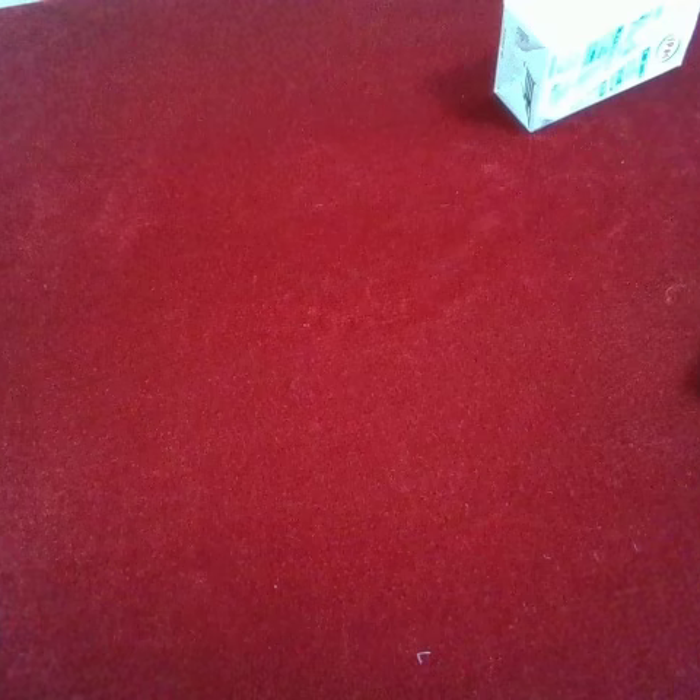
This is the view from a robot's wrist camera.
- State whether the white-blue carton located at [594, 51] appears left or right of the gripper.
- Right!
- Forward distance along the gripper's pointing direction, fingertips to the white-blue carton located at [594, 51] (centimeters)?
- Roughly 40.8cm.
